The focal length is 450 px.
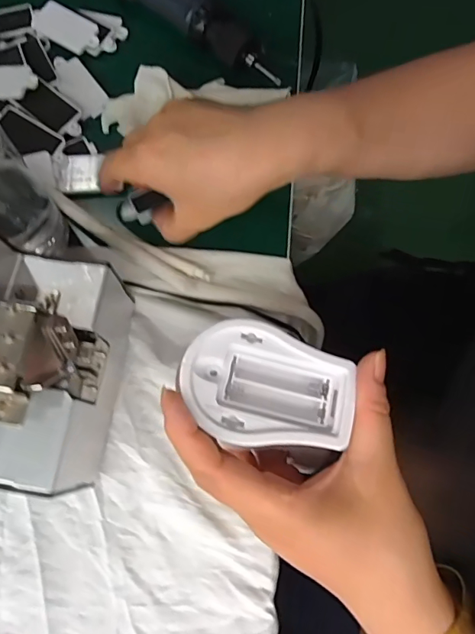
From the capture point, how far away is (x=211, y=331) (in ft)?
0.793

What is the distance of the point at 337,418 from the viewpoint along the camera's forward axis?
0.238 m

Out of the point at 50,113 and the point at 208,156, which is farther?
the point at 50,113

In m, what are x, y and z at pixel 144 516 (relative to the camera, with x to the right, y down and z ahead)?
(-0.060, 0.127, 0.300)

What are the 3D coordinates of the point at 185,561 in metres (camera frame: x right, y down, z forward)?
(-0.033, 0.150, 0.293)

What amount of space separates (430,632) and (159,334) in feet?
0.728

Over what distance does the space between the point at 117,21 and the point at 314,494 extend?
426mm

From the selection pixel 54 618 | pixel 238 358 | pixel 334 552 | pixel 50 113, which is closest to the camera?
pixel 334 552

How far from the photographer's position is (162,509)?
0.978ft

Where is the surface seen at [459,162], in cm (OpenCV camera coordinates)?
(15.7, -11.0, 31.8)

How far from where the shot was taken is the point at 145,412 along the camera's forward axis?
1.038 ft

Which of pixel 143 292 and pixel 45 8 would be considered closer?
pixel 143 292

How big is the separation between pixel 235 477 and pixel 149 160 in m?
0.186

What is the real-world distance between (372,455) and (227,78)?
32.1cm

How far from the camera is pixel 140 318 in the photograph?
1.092 feet

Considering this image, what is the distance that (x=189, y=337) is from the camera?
1.081ft

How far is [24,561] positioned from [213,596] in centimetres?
11.9

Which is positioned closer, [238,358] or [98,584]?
[238,358]

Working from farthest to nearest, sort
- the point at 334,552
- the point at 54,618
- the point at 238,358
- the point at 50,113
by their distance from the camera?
1. the point at 50,113
2. the point at 54,618
3. the point at 238,358
4. the point at 334,552

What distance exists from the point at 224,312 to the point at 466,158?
8.00 inches

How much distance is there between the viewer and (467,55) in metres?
0.299

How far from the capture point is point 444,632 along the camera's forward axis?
0.721 ft

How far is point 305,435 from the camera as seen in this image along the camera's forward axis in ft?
0.758
